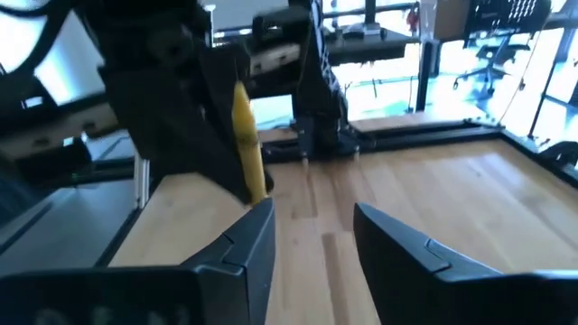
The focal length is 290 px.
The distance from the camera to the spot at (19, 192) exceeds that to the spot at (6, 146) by 71.4 in.
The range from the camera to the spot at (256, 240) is 2.8 in.
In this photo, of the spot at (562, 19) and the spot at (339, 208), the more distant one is the spot at (562, 19).
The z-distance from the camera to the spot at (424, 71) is 100.8 in.
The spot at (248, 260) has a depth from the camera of 2.5 in.
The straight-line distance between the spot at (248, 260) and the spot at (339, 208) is 17.0 in.
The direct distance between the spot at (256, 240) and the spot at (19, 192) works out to 103.7 in.
